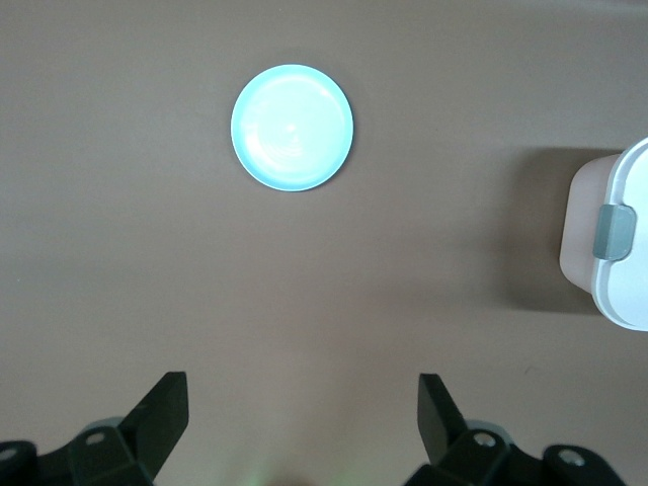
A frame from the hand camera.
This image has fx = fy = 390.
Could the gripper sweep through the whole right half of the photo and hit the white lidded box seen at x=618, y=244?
yes
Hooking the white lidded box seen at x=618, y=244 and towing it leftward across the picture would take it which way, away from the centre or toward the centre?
toward the centre
